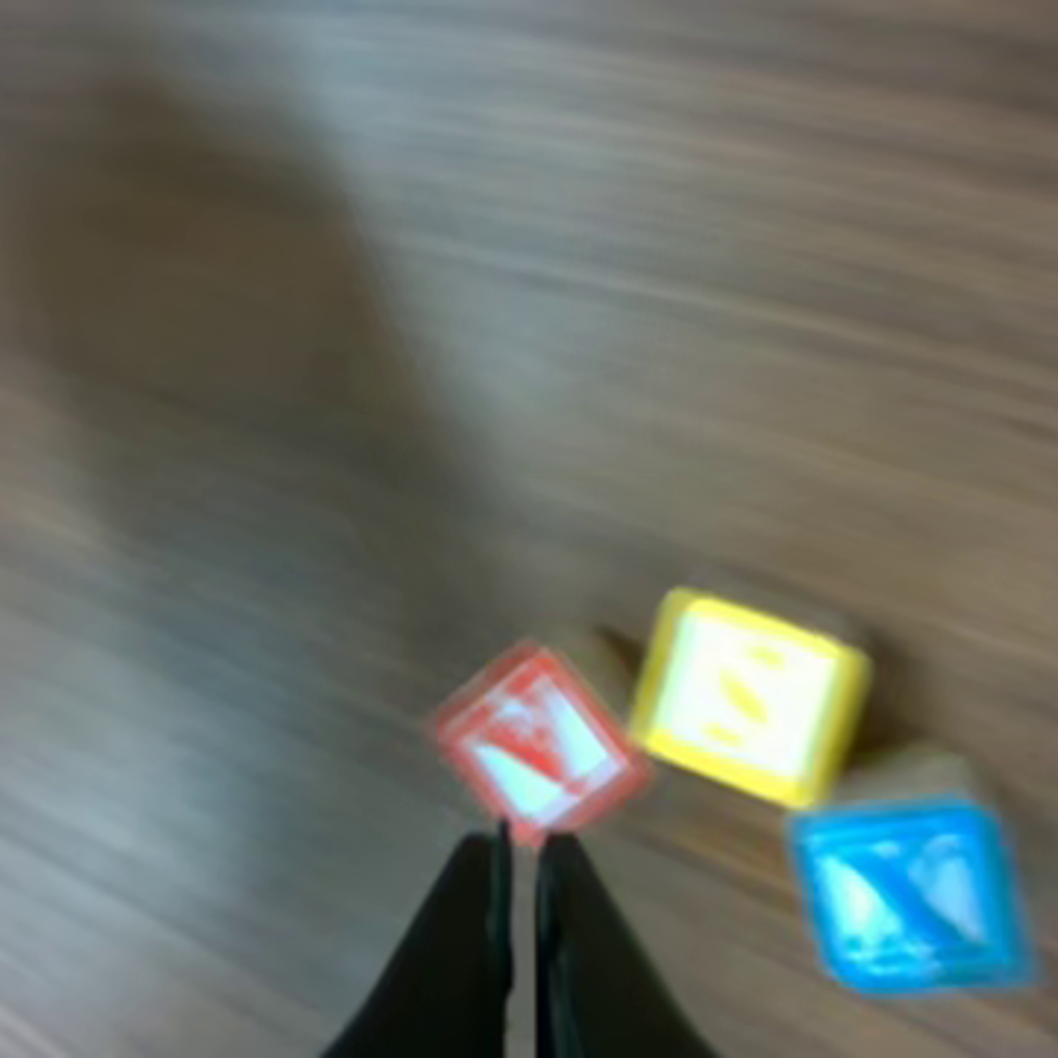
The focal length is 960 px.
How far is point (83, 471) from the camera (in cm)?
24.5
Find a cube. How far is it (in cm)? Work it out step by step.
Pixel: (750, 692)
Endpoints: (720, 780), (774, 619)
Span in pixels = √((774 − 720)² + (780 − 619)²) = 170 px
Physical span ≈ 3.0 cm
Distance from the camera = focal length × physical span / span in pixels = 960 × 3.0 / 170 = 16.9 cm
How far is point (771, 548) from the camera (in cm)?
18.7
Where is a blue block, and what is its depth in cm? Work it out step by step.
Pixel: (906, 871)
Endpoints: (810, 912), (1014, 885)
Span in pixels = √((1014 − 810)² + (912 − 885)²) = 206 px
Physical span ≈ 3.2 cm
Distance from the camera = focal length × physical span / span in pixels = 960 × 3.2 / 206 = 14.9 cm
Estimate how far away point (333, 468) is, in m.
0.220
